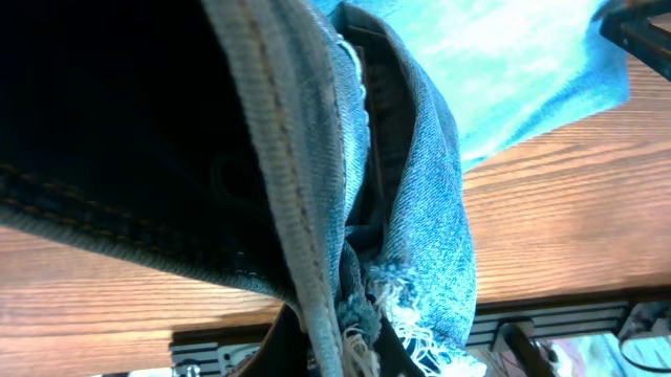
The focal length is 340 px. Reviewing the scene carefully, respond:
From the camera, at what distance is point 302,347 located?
0.065 metres

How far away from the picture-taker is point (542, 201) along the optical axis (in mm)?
356

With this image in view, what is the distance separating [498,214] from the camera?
1.169 feet

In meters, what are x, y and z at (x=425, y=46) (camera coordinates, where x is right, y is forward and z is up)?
(0.067, 0.258, 0.109)

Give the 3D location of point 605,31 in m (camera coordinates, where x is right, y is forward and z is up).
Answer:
(0.209, 0.262, 0.122)

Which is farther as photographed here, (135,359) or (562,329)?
(562,329)

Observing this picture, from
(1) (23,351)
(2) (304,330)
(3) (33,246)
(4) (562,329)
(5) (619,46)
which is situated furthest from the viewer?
(4) (562,329)

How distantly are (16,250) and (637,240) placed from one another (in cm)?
65.7

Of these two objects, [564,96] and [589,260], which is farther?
[589,260]

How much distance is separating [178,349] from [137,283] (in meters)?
0.089

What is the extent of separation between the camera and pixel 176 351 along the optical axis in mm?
372

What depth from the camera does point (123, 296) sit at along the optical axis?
0.346 m

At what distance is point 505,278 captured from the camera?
0.403 metres

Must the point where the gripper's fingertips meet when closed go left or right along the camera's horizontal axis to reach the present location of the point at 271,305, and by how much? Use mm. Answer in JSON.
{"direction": "left", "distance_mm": 72}

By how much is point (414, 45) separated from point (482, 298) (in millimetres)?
313

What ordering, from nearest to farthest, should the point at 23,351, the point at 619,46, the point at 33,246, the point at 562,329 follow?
the point at 619,46 < the point at 33,246 < the point at 23,351 < the point at 562,329

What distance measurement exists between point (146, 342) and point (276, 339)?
0.400 meters

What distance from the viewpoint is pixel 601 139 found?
329 millimetres

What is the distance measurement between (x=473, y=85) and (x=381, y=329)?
255 millimetres

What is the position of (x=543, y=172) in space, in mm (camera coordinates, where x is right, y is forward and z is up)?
(207, 339, 17)

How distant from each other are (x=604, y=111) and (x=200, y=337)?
471 mm

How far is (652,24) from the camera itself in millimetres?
240

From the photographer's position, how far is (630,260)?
0.417m

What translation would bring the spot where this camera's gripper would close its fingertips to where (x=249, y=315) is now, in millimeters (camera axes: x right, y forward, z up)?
(-97, 284, -108)

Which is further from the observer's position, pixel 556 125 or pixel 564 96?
pixel 556 125

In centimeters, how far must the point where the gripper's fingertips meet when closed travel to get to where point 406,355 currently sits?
3.7

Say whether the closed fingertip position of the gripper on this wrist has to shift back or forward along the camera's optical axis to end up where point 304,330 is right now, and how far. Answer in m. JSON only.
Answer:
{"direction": "back", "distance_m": 0.025}
